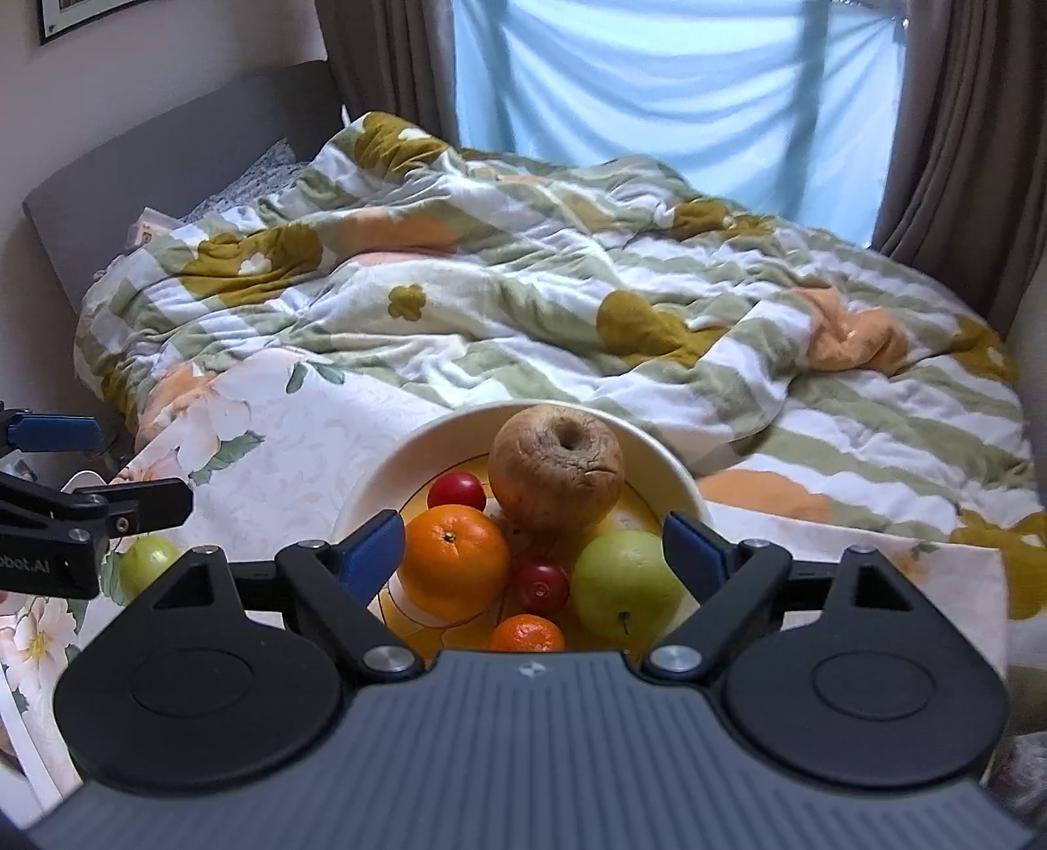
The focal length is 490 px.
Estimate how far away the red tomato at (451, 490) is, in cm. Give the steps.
Actual size ≈ 3.0 cm
Edge pixels: (430, 489), (484, 492)
Size in the image = sqrt((484 - 430)^2 + (492 - 489)^2) = 54 px
Depth = focal length * actual size / size in the image = 490 * 3.0 / 54 = 27.2 cm
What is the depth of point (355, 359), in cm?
68.2
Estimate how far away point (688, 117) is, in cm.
111.4
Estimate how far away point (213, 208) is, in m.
0.974
